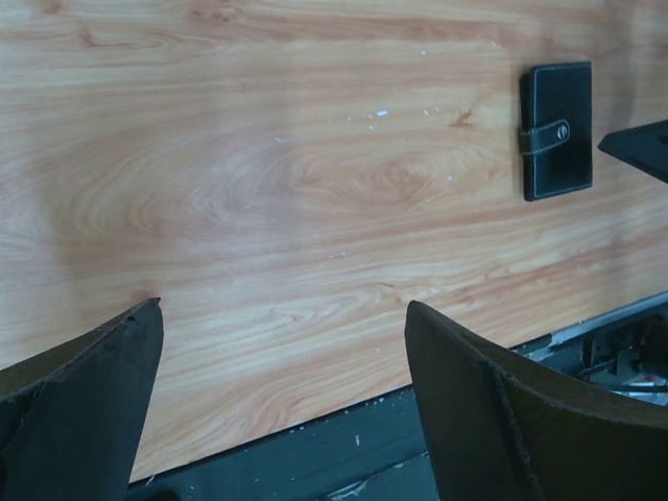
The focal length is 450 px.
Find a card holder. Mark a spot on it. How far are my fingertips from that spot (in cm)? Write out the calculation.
Where the fingertips would meet: at (282, 308), depth ≈ 14.9 cm
Card holder: at (556, 84), depth ≈ 35.4 cm
Forward = object depth - fingertip depth = 35.4 - 14.9 = 20.5 cm
Right of the fingertips ≈ 21.5 cm
Down from the fingertips ≈ -15.3 cm
Distance = sqrt(forward^2 + right^2 + down^2) = sqrt(20.5^2 + 21.5^2 + (-15.3)^2) = 33.4 cm
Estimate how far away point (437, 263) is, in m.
0.354
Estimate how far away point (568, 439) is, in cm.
6.3
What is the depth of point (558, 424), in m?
0.065
